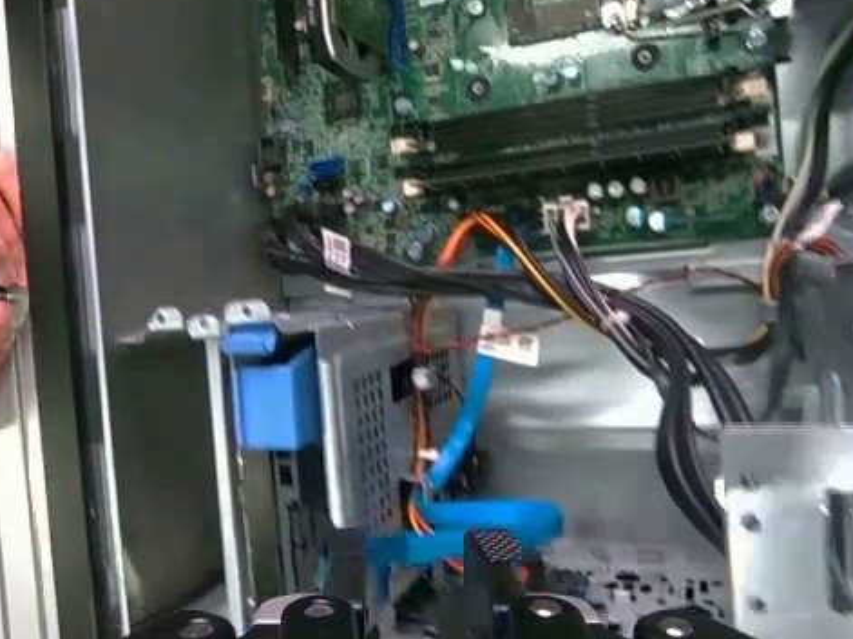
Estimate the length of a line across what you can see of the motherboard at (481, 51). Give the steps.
Actual span ≈ 25.0 cm
Opposite edges: (261, 51), (783, 51)
Apparent span = 783 - 261 = 522 px
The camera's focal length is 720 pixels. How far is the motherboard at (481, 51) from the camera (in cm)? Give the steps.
Distance from the camera = focal length × actual span / apparent span = 720 × 25.0 / 522 = 34.5 cm
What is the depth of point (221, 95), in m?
0.353
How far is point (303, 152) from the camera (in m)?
0.382
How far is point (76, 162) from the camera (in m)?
0.248
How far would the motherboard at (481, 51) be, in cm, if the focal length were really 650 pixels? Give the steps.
Distance from the camera = focal length × actual span / apparent span = 650 × 25.0 / 522 = 31.1 cm
